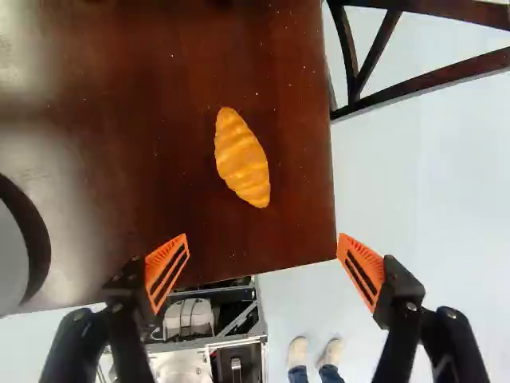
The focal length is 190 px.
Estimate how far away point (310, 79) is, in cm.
27.4
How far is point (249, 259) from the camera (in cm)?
31.5
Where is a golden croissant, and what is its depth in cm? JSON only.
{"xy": [241, 161], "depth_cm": 24.4}
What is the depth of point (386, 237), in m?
1.162
